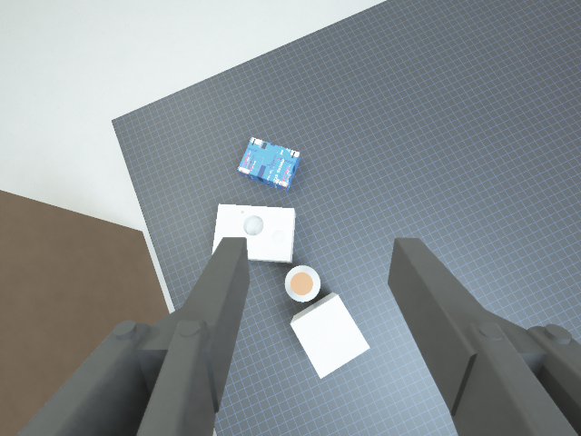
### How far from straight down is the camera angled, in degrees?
13°

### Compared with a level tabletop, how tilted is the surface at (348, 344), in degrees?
0°

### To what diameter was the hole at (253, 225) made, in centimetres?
3.5 cm

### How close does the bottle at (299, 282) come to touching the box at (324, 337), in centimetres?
1.3 cm

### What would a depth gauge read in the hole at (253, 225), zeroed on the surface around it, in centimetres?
2.7 cm

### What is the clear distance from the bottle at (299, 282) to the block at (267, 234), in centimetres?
1.4 cm

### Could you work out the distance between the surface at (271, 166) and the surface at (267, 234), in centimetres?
12.6 cm

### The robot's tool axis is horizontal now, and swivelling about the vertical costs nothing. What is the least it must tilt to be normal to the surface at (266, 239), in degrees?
90°

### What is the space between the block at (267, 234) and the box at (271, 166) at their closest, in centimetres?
4.2 cm

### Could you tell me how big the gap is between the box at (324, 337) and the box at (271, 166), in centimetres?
19.8 cm

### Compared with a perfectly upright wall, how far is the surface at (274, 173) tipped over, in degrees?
90°

